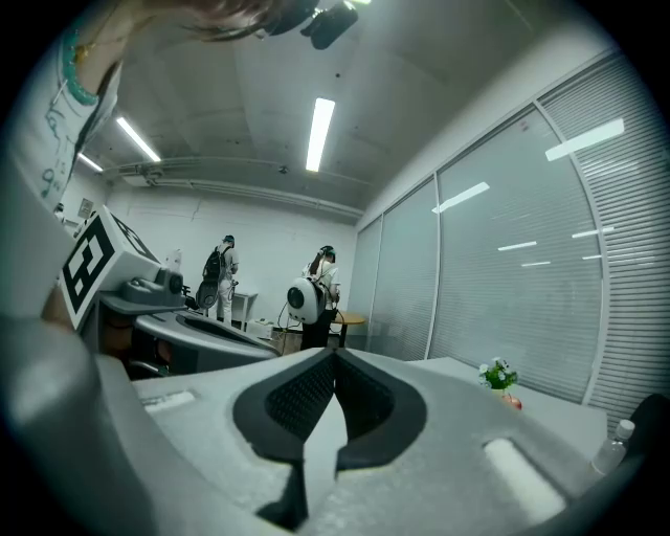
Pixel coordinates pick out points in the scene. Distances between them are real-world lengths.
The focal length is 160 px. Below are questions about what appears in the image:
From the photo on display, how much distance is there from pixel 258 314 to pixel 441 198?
3.40 metres

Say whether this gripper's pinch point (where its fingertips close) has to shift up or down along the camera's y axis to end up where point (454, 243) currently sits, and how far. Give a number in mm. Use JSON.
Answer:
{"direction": "up", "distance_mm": 263}

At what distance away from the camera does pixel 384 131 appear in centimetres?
203.3

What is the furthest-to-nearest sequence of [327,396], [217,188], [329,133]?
[217,188] → [329,133] → [327,396]

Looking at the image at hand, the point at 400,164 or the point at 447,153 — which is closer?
the point at 447,153

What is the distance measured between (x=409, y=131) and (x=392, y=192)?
3.297 ft

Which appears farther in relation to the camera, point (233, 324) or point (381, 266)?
point (233, 324)

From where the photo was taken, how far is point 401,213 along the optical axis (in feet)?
6.18

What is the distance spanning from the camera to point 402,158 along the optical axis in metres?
1.97

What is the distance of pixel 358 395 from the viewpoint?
0.07 metres

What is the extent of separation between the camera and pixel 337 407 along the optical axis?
1.331 feet

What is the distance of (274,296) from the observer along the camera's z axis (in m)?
3.02

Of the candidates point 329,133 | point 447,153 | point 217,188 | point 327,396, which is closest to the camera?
point 327,396

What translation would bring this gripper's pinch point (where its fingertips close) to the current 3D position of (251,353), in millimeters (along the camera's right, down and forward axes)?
(-48, 2, -16)

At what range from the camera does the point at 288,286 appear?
10.124 ft

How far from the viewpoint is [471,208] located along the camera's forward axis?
929mm

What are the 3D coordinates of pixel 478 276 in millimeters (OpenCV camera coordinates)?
(948, 46, 839)

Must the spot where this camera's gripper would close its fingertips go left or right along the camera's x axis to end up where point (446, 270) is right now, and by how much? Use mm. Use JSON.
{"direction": "right", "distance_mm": 896}

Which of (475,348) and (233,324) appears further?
(233,324)

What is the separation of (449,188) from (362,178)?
2514 millimetres

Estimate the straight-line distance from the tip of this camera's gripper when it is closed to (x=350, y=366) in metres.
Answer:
0.03

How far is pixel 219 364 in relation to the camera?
0.243 feet

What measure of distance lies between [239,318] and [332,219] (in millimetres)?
2835

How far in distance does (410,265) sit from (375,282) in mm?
771

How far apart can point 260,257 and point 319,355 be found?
3318 mm

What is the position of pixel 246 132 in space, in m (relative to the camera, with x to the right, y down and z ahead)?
(-1.696, -2.616, 2.201)

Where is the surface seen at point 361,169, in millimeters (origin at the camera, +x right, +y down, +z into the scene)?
(544, -2126, 2981)
